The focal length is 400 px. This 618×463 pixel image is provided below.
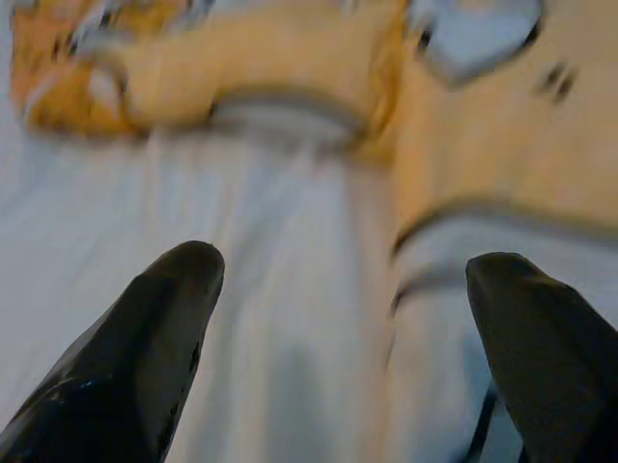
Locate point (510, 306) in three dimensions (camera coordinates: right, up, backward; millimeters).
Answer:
(41, -15, -81)

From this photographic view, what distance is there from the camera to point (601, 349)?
62mm

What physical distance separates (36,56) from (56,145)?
0.177m

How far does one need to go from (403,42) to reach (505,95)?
0.074m

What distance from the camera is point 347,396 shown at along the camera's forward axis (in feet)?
0.502

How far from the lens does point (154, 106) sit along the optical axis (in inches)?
11.01

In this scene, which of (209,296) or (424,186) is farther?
(424,186)

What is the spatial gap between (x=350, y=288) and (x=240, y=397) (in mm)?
68

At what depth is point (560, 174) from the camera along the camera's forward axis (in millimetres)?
181

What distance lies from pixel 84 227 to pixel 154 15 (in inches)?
12.47

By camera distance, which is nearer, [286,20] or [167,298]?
[167,298]

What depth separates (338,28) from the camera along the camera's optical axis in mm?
270

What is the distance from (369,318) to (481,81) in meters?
0.138

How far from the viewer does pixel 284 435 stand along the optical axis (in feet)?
0.503

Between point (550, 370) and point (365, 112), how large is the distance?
0.677 feet

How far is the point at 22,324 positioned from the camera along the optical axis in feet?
0.664

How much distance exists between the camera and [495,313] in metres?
0.088

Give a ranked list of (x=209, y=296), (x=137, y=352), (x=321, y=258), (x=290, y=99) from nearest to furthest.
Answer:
(x=137, y=352) → (x=209, y=296) → (x=321, y=258) → (x=290, y=99)

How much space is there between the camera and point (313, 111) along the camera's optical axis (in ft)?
0.826

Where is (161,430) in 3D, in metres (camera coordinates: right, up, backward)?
(-0.026, -0.035, -0.068)

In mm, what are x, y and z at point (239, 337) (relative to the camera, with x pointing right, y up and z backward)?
(-35, -50, -188)

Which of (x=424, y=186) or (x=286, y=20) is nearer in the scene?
(x=424, y=186)

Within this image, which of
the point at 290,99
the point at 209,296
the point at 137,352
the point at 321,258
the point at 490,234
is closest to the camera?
the point at 137,352
